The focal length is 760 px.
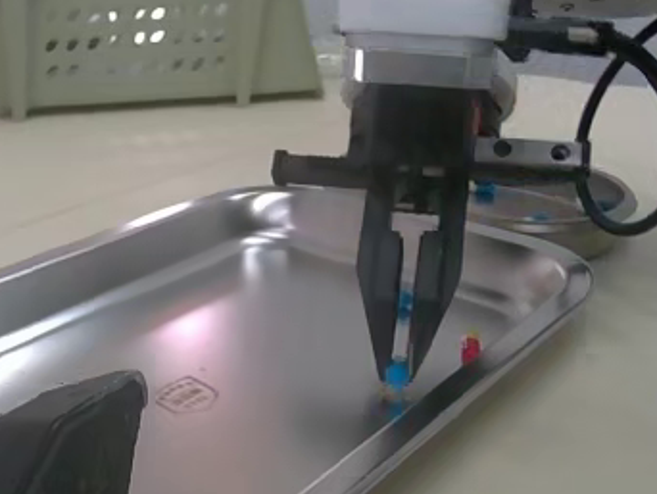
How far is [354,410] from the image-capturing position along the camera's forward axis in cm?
27.6

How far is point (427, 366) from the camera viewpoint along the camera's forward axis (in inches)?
11.62

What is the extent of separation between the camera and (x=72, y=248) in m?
0.354

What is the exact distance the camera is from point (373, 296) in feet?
0.886

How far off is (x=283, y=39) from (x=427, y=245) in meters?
0.494

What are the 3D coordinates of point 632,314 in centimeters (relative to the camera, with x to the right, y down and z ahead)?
(14.0, 3.1, 34.4)

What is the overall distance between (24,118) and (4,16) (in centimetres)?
9.0

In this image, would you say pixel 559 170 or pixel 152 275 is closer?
pixel 559 170

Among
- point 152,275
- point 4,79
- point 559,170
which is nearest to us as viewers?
point 559,170

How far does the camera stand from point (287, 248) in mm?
406

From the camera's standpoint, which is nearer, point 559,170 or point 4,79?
point 559,170

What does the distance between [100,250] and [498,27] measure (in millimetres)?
220

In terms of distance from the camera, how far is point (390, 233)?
0.272 metres

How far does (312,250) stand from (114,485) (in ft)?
1.033

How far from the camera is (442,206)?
0.878 ft

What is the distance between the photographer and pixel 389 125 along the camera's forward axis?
0.255 meters

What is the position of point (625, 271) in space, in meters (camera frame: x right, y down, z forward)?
(0.152, 0.013, 0.384)

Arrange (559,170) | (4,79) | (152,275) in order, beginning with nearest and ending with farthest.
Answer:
1. (559,170)
2. (152,275)
3. (4,79)

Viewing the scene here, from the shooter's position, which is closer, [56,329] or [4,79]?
[56,329]

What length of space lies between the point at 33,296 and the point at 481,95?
0.208m

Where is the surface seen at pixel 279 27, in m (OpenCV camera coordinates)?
(-0.044, -0.198, 0.714)

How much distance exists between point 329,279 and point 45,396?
0.291 metres

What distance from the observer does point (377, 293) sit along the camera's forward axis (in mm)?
270
